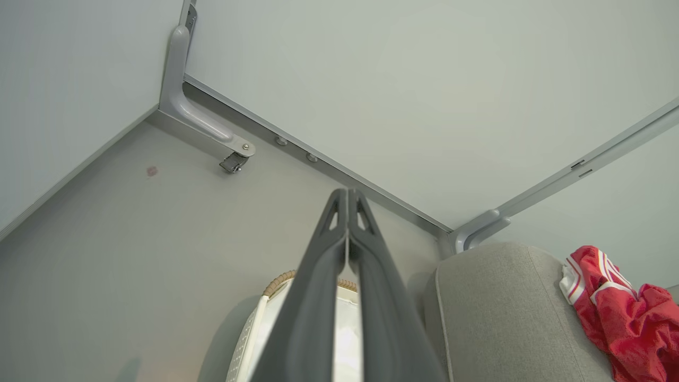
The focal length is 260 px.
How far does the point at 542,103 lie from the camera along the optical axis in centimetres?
57.6

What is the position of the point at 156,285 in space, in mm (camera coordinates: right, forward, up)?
(-299, 408, -171)

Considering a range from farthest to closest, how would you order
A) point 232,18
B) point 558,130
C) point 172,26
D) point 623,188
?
1. point 623,188
2. point 558,130
3. point 232,18
4. point 172,26

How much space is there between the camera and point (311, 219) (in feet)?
2.204

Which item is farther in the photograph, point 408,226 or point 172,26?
point 408,226

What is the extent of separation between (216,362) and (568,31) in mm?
860

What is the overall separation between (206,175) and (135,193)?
0.139m

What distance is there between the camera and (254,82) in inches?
23.75

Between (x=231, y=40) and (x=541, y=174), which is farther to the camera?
(x=541, y=174)

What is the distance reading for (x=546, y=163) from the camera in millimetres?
683

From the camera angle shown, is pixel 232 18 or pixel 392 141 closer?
pixel 232 18

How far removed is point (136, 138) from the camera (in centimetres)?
53.1

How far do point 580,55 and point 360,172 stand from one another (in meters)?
0.551

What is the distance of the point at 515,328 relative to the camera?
0.439 metres

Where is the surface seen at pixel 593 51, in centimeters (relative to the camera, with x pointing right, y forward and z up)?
(50.8, 49.1, 26.1)

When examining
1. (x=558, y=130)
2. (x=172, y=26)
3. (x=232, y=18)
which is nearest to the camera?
(x=172, y=26)

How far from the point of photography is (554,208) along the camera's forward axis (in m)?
0.785

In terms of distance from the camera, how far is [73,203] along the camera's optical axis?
405 mm

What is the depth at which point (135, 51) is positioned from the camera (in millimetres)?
353

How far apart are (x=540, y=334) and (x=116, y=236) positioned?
0.726 metres

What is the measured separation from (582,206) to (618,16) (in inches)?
21.78

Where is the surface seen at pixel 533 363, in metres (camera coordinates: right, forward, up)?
(0.309, 0.392, -0.292)

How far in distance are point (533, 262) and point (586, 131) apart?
373 mm
